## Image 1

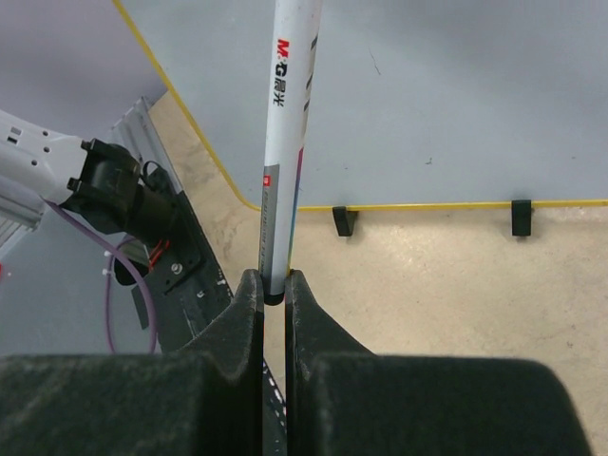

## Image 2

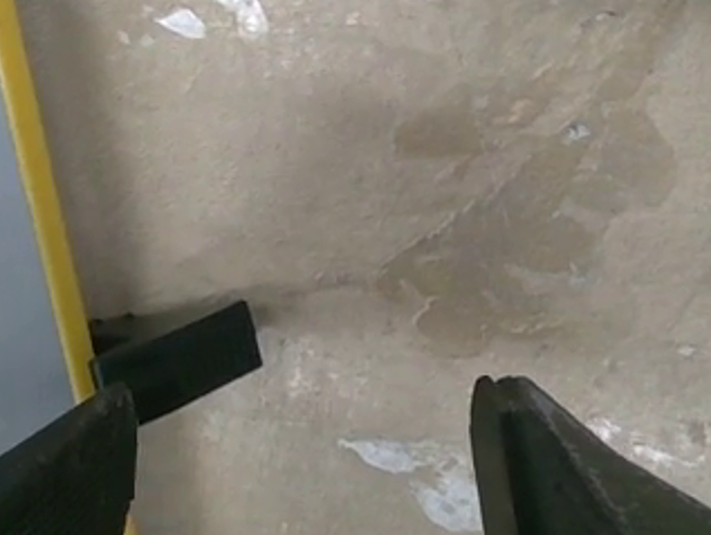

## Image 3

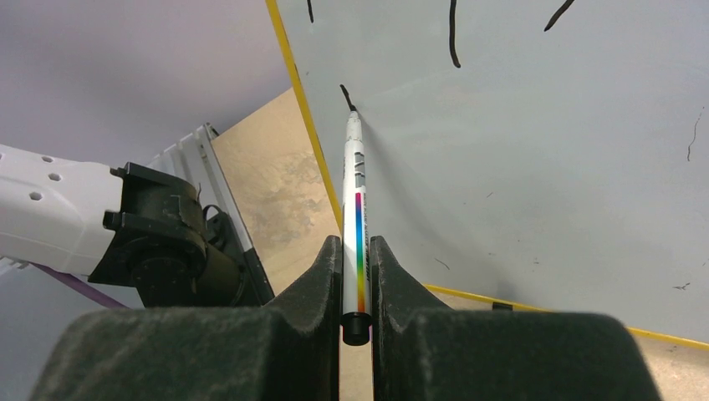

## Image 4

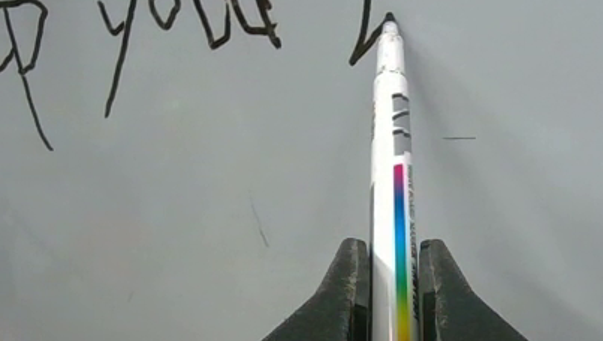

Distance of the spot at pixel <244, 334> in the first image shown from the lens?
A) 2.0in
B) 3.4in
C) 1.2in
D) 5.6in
B
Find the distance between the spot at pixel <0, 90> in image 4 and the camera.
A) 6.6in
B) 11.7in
B
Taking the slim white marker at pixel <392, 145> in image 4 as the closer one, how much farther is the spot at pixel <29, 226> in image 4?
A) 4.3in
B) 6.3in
B
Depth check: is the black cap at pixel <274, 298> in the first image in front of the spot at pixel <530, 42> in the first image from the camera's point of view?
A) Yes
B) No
A
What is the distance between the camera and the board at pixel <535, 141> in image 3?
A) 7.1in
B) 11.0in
A
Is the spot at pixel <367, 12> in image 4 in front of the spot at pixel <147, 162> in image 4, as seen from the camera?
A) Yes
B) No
A
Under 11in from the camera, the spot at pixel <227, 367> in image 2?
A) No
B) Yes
B
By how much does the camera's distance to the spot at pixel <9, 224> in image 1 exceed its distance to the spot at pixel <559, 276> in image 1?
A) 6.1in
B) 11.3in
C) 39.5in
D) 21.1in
D
